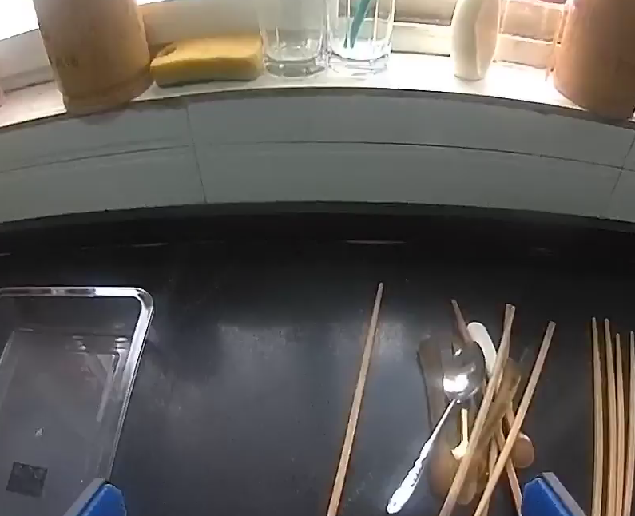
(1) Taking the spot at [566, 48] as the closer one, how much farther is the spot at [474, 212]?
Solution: 0.103 meters
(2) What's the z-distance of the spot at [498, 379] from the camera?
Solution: 0.389 meters
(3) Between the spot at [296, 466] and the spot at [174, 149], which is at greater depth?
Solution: the spot at [174, 149]
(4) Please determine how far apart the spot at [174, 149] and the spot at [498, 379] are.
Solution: 0.372 meters
